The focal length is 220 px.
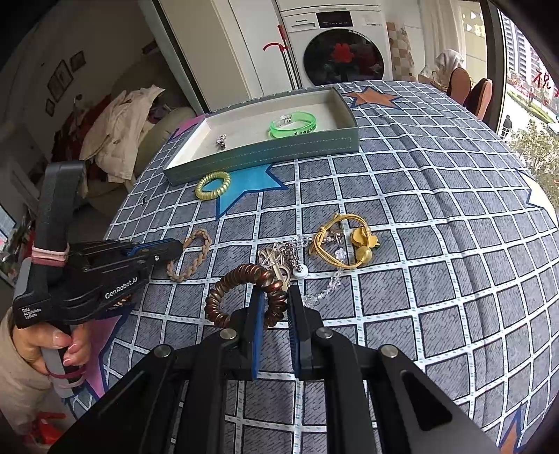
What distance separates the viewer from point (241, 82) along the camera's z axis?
2.951 feet

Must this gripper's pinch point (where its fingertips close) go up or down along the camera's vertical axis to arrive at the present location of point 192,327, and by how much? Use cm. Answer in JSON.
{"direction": "down", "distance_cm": 4.1}

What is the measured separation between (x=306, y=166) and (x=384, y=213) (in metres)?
0.11

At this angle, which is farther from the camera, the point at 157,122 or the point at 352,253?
the point at 157,122

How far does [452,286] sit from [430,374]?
71 millimetres

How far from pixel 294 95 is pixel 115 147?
1022mm

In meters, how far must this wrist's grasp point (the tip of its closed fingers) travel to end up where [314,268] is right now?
0.05

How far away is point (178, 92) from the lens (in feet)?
3.28

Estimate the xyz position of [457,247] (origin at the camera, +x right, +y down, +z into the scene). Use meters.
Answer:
(0.164, 0.008, 0.139)

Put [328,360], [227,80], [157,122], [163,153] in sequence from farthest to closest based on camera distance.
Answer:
[157,122]
[227,80]
[163,153]
[328,360]

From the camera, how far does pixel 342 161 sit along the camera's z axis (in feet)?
0.79

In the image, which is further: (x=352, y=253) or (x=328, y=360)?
(x=352, y=253)

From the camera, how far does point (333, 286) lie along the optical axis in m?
0.15

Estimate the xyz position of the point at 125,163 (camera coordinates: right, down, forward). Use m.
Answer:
(-0.765, -0.387, 0.867)

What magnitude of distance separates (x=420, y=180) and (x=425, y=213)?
48mm

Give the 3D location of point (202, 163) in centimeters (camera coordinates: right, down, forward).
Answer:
(-10.2, -10.8, 28.2)

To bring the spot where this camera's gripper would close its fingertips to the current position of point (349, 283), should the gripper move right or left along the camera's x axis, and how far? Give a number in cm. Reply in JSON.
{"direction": "right", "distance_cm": 5.7}

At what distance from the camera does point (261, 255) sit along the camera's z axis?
19.1 centimetres

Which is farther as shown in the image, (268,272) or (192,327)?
(192,327)

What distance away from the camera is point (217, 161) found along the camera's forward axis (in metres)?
0.28

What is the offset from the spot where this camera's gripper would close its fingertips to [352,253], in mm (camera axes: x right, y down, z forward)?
(64, -24, 41)

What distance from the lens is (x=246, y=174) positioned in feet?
0.91

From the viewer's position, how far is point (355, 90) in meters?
0.39

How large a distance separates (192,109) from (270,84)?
52.8 cm

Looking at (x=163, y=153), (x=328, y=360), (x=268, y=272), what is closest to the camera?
(x=328, y=360)

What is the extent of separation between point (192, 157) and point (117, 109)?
1.10 meters

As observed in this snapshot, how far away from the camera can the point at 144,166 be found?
95.0 cm
